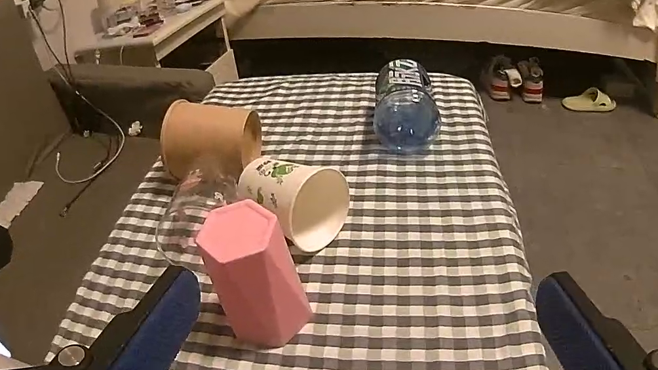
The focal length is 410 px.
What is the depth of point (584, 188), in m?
1.103
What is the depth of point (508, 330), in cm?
26.0
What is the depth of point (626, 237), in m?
0.933
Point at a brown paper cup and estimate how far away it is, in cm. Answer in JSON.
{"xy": [197, 132], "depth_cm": 36.6}
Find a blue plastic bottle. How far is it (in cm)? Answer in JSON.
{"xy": [404, 115], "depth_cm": 42.2}
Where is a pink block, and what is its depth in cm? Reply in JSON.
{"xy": [240, 242], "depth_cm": 22.4}
